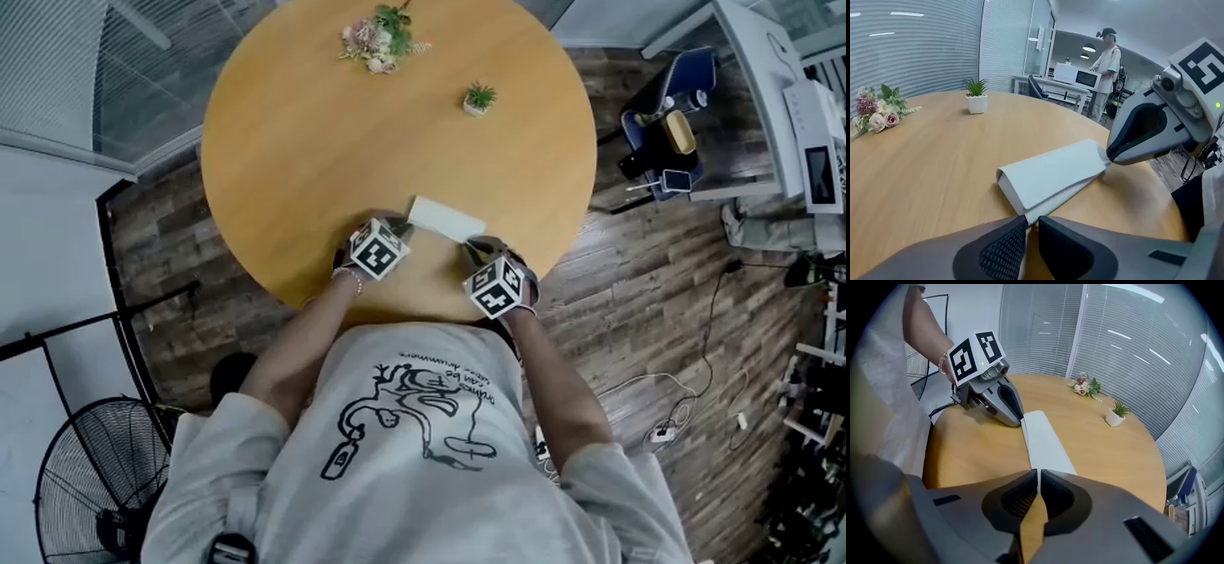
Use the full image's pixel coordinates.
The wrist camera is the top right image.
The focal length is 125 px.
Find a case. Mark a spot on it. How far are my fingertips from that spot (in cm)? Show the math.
Where the fingertips would meet: at (1039, 215), depth ≈ 11.0 cm
Case: at (1051, 178), depth ≈ 13.6 cm
Forward = object depth - fingertip depth = 13.6 - 11.0 = 2.6 cm
Right of the fingertips ≈ 1.5 cm
Down from the fingertips ≈ -3.0 cm
Distance = sqrt(forward^2 + right^2 + down^2) = sqrt(2.6^2 + 1.5^2 + (-3.0)^2) = 4.2 cm
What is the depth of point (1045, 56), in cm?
259.3
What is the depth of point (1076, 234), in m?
0.074
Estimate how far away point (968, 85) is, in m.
0.274
